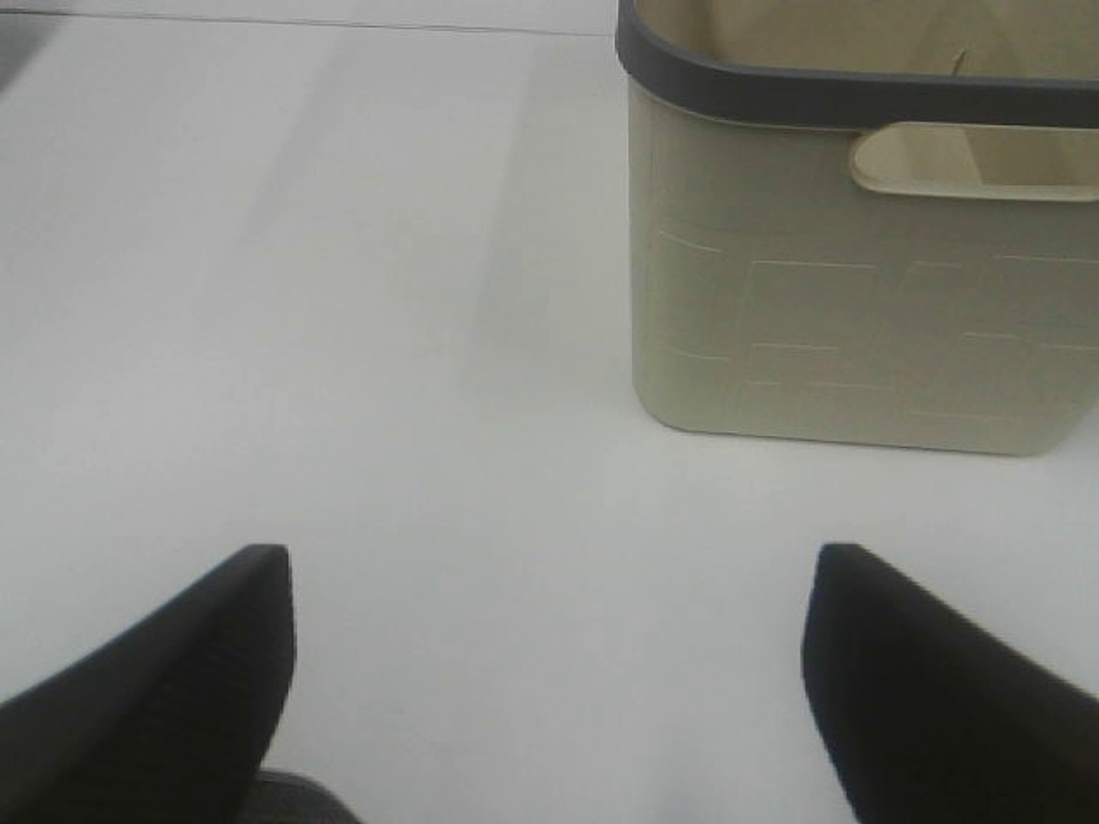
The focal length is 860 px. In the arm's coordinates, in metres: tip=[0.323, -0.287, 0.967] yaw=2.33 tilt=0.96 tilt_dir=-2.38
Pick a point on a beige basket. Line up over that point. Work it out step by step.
Beige basket: at (825, 328)
Where the gripper would land: below the image
Gap right in the image ~ 0.117 m
Gap up in the image ~ 0.171 m
Image right, in the arm's axes = (cos(yaw), sin(yaw)) = (cos(2.33), sin(2.33)) = (-0.688, 0.725)
Image up, in the arm's axes = (-sin(yaw), cos(yaw)) = (-0.725, -0.688)
Move = gap right * image right + gap up * image up = 0.117 * (-0.688, 0.725) + 0.171 * (-0.725, -0.688) = (-0.204, -0.033) m
Goal = tip + move = (0.323, -0.287) + (-0.204, -0.033) = (0.119, -0.320) m
Distance to move = sqrt((-0.204)**2 + (-0.033)**2) = 0.207 m
Lined up before the move (within 0.02 m)? 0.207 >= 0.02, so no
